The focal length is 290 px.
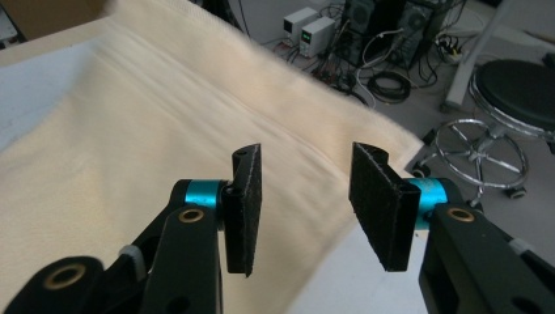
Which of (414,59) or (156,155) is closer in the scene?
(156,155)

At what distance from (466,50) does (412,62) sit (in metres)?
0.35

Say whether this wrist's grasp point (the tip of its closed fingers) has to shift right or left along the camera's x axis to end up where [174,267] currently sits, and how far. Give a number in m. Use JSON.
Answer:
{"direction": "left", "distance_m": 0.028}

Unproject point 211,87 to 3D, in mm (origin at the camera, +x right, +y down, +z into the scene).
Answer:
(-98, -104, 423)

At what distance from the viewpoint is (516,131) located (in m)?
0.76

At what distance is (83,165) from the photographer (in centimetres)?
32.9

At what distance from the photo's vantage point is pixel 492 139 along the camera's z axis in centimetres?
95.4

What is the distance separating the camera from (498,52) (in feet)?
5.35

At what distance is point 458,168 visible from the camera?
1.08 m

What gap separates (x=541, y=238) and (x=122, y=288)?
132.5 centimetres

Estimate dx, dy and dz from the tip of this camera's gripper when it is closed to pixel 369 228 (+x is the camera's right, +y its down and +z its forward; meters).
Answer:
(0.022, 0.017, -0.018)

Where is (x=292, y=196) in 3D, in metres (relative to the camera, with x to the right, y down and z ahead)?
(0.017, 0.044, 0.312)

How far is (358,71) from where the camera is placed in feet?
4.92

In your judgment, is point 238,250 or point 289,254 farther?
point 289,254

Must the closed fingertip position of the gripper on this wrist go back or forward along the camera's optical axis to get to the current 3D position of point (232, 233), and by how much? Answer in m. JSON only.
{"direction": "back", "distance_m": 0.035}

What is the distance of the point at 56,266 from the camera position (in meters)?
0.05

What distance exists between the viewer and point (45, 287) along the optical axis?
0.163ft

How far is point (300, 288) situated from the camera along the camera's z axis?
0.837 ft

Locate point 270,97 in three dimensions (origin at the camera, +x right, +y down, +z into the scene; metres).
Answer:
(-0.010, -0.086, 0.414)

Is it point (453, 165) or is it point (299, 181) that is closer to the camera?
point (299, 181)

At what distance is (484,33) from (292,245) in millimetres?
1582

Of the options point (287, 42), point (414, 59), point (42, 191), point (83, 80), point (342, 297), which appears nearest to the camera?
point (342, 297)

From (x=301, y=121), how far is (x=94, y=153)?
0.26 metres

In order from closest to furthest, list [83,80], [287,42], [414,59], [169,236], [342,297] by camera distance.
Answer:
[169,236] < [342,297] < [83,80] < [414,59] < [287,42]

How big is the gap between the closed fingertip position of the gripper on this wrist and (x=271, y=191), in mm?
206

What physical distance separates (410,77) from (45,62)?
1.52m

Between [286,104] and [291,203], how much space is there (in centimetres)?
16.0
